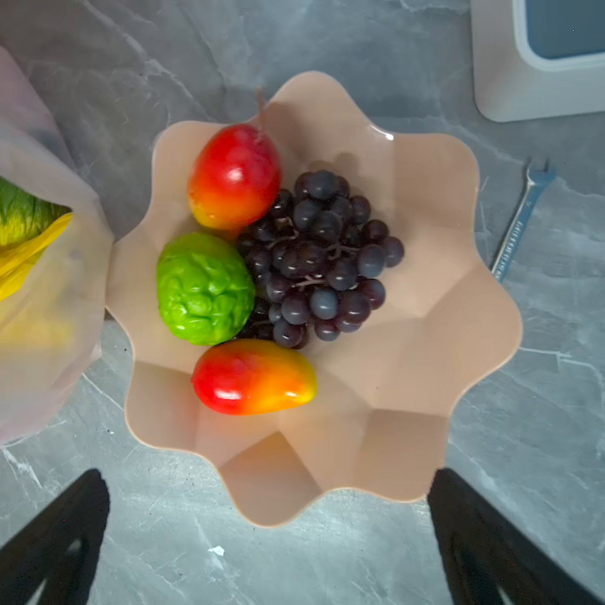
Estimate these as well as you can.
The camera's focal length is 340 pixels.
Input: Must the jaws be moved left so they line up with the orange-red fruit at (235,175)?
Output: Yes.
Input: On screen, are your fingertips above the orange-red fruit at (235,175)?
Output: No.
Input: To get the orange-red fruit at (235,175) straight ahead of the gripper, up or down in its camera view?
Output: up
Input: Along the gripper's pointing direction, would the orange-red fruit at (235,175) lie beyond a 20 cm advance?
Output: No.
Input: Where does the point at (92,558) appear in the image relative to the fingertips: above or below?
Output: Below.
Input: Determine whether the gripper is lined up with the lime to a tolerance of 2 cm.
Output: No.
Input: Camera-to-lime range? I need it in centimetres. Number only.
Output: 20.0
